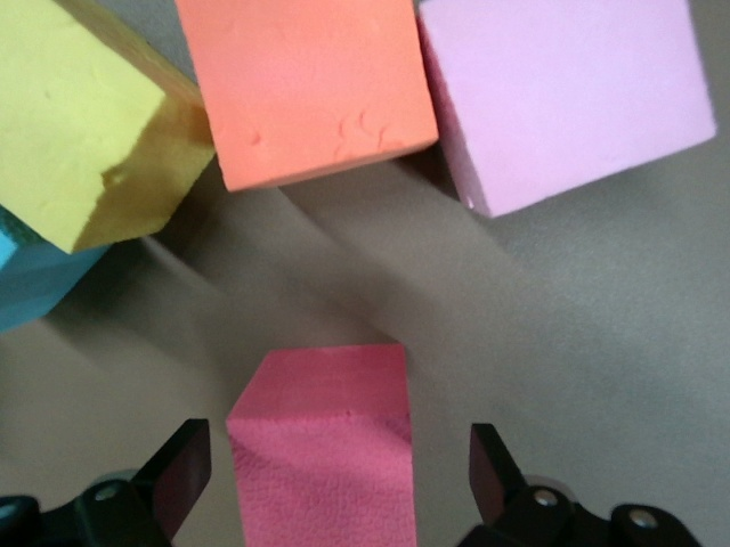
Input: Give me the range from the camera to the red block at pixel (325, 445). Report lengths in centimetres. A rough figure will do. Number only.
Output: 14
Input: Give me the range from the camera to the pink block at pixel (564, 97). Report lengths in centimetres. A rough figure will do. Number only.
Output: 11
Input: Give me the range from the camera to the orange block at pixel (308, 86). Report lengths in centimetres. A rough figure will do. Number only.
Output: 12
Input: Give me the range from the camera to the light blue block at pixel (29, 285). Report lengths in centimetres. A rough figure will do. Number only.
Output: 16
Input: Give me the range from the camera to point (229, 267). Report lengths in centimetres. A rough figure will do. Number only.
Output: 19
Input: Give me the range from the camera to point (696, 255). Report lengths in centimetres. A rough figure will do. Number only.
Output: 18
